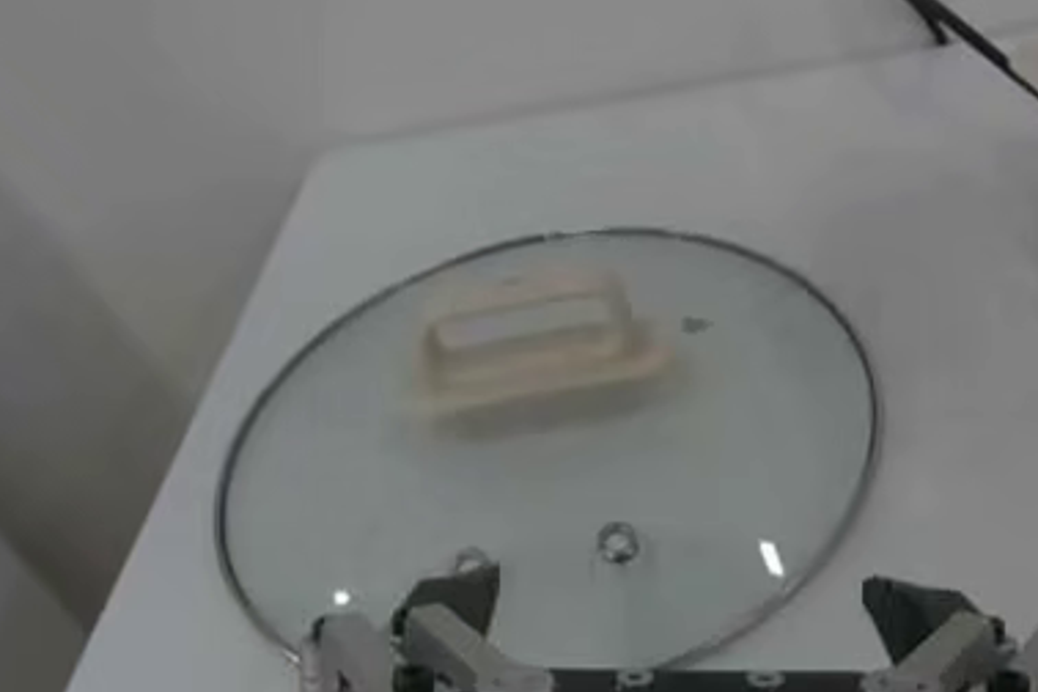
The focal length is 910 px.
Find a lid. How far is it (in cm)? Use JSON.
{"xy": [586, 410], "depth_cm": 38.3}
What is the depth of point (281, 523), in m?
0.362
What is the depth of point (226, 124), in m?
0.619
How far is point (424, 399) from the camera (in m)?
0.361
